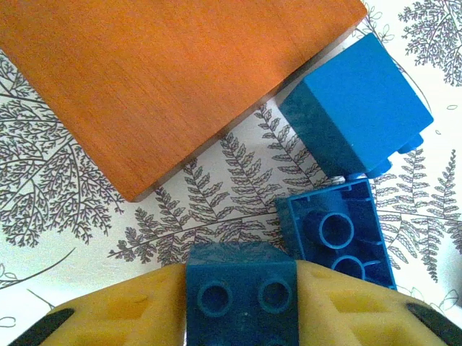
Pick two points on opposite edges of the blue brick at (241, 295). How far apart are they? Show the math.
Physical span ~ 3.1 cm
Edge pixels: (186, 295), (297, 295)
Span in the image = 297 - 186 = 111 px
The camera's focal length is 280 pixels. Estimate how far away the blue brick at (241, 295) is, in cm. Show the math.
Distance = focal length * physical span / span in the image = 280 * 3.1 / 111 = 7.8 cm
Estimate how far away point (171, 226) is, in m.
0.115
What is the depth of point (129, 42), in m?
0.101
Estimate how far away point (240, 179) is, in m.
0.119
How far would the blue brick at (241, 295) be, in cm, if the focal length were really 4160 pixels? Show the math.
Distance = focal length * physical span / span in the image = 4160 * 3.1 / 111 = 116.2 cm
